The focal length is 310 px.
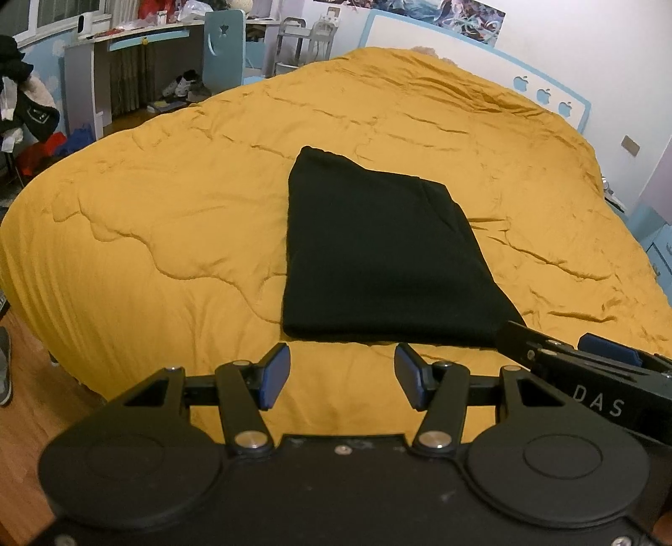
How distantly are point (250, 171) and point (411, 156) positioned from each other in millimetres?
372

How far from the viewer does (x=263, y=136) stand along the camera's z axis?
0.53m

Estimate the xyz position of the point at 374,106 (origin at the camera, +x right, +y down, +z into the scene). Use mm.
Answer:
(96, -537, 884)

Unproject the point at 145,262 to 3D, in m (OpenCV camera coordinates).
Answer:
(-0.195, -0.015, 0.267)

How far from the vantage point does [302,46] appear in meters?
1.50

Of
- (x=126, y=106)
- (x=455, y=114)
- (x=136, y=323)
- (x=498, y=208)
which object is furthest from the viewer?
(x=126, y=106)

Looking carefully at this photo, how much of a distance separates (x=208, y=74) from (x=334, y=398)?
1215 mm

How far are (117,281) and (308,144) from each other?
42.6 cm

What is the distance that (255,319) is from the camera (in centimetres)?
26.6

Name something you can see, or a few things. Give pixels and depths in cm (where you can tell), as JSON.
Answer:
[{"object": "black garment", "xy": [378, 251]}, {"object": "yellow quilt", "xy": [167, 209], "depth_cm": 32.9}]

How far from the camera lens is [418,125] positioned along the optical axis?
854 mm

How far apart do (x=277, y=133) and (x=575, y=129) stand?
1932 mm

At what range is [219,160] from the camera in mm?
437

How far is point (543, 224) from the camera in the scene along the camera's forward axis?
0.60 m

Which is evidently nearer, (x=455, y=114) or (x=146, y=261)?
(x=146, y=261)

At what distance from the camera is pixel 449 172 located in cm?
64.2

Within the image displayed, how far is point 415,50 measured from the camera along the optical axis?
144.6 cm

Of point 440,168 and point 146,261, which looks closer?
point 146,261
